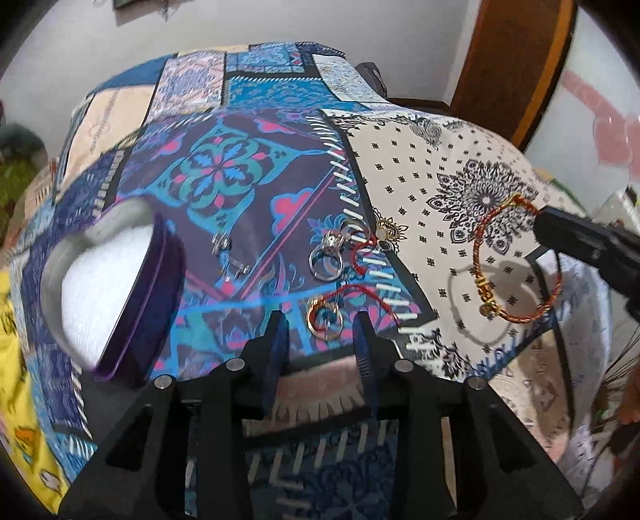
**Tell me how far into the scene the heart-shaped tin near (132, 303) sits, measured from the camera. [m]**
0.080 metres.

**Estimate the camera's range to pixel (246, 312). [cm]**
11.8 centimetres.

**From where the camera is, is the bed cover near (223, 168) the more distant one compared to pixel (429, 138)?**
No.

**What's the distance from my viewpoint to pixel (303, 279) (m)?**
0.136 metres.

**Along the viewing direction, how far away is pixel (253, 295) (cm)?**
12.5 centimetres.

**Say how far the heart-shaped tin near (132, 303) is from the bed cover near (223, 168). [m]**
0.116 metres.

